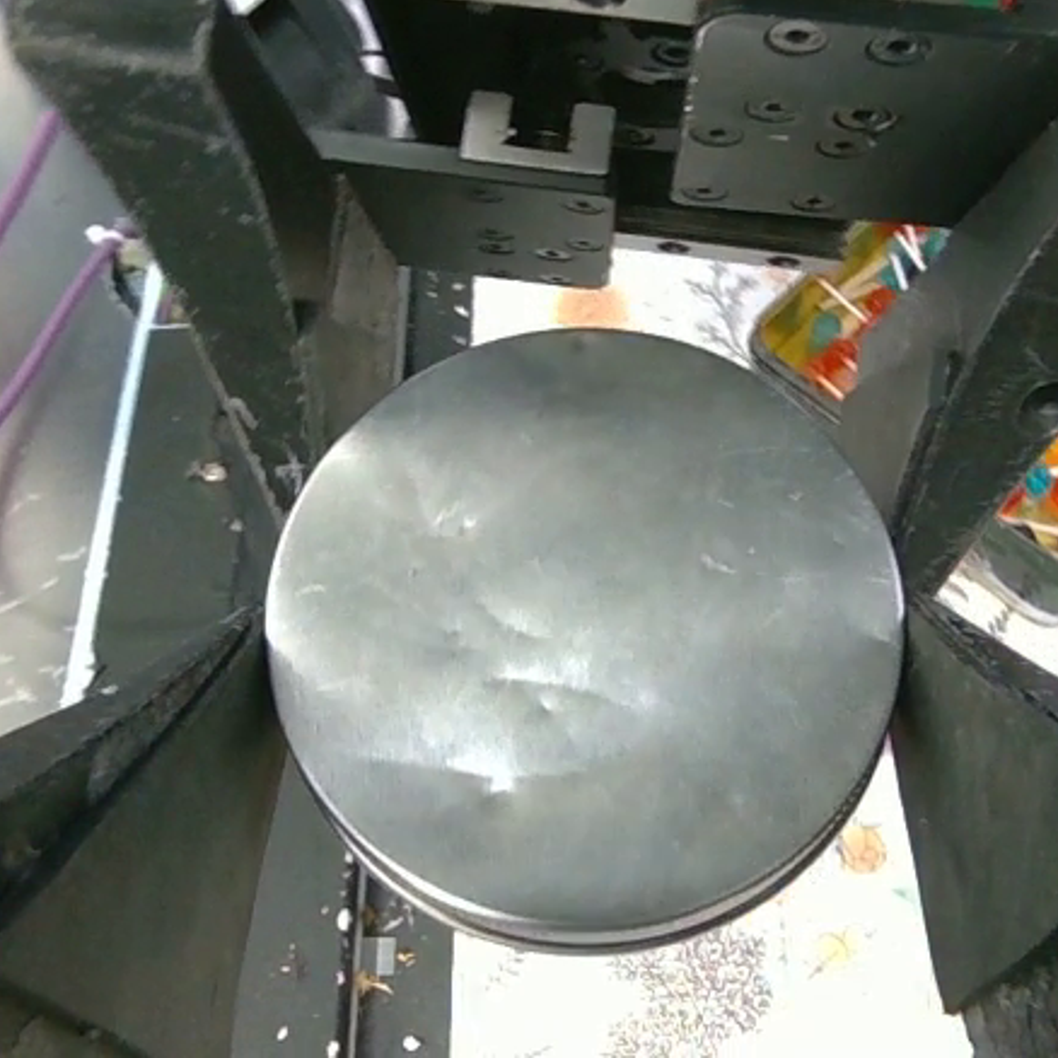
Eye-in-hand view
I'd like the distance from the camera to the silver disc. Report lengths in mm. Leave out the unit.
133
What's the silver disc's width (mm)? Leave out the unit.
79
